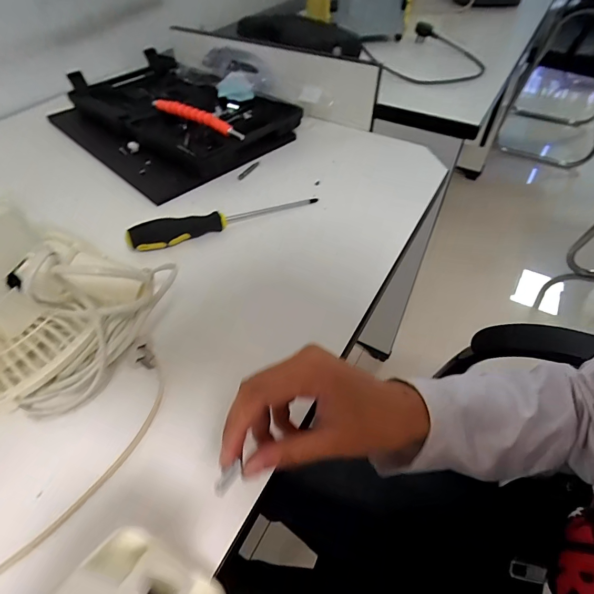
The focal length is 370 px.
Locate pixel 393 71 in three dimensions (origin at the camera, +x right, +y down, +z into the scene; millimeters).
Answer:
(186, -435, 713)

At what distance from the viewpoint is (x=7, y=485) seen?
0.832 feet

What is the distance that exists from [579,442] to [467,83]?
703 mm

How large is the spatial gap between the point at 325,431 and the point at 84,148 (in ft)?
1.853

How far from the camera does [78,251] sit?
0.859 ft

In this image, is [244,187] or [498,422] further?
[244,187]

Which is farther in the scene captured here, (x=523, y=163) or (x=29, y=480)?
(x=523, y=163)

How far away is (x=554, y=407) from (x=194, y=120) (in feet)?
1.741

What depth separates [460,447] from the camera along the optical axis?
0.262 metres

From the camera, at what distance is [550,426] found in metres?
0.282

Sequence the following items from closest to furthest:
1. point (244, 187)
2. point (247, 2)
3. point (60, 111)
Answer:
point (244, 187), point (60, 111), point (247, 2)

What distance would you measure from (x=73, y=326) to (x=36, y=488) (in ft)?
0.378

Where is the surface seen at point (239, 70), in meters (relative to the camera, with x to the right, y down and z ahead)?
(-0.092, -0.364, 0.594)

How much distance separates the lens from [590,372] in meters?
0.297

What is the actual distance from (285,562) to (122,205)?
48.7 centimetres

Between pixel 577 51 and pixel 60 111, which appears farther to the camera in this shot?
pixel 577 51

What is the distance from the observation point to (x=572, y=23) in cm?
140.6

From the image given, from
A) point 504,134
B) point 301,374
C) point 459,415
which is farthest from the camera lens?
point 504,134

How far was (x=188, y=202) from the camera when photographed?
0.462 m

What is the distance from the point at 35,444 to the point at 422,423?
0.274 m

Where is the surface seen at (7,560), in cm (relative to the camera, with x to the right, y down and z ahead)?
(-17.4, 15.9, 22.3)

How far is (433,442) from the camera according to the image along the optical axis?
0.251 metres

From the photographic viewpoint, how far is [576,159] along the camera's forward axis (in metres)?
1.816
